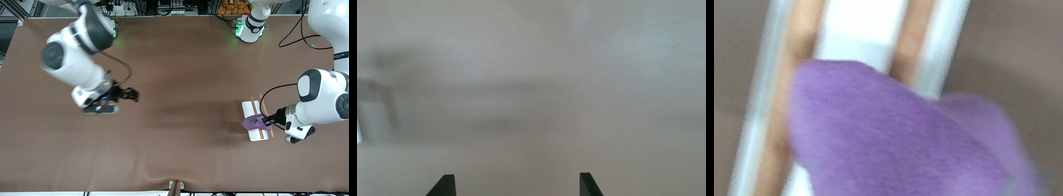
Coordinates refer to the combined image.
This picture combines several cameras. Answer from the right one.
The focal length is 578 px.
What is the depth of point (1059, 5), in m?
0.35
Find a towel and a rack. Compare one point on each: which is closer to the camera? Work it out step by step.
Towel: at (901, 190), depth ≈ 17.2 cm
Rack: at (866, 3), depth ≈ 33.9 cm
Depths: 17.2 < 33.9
Closer: towel
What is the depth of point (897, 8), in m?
0.34
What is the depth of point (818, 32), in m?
0.22
